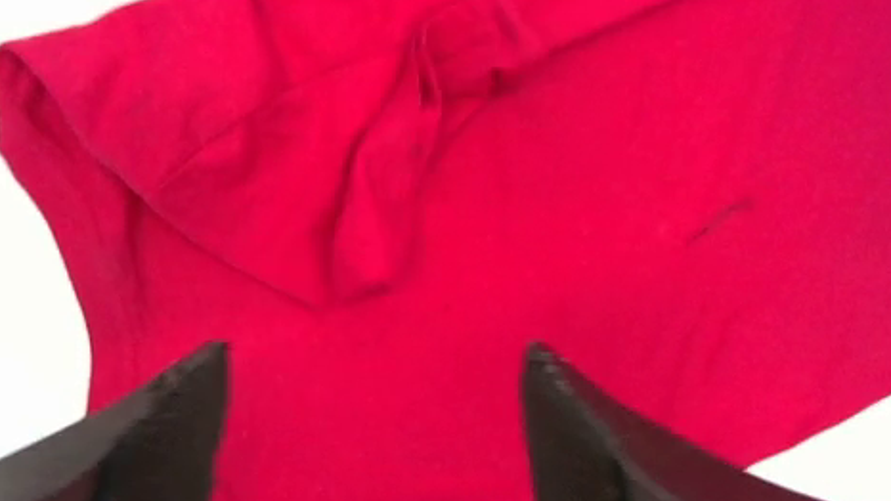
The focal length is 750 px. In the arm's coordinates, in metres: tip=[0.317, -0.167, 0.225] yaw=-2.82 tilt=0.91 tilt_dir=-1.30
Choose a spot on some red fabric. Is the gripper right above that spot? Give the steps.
Red fabric: at (639, 98)
Spot straight below the gripper: (350, 352)
Error right in the image ≈ 0.141 m
Error up in the image ≈ 0.126 m
Image right, in the arm's axes = (cos(yaw), sin(yaw)) = (cos(-2.82), sin(-2.82)) = (-0.949, -0.316)
Image up, in the arm's axes = (-sin(yaw), cos(yaw)) = (0.316, -0.949)
Move = error right · image right + error up · image up = 0.141 · (-0.949, -0.316) + 0.126 · (0.316, -0.949) = (-0.094, -0.164) m
Goal = tip + move = (0.317, -0.167) + (-0.094, -0.164) = (0.223, -0.331) m
Distance to move = √((-0.094)² + (-0.164)²) = 0.189 m
Lined up (within 0.02 m)? 0.189 ≥ 0.02, so no
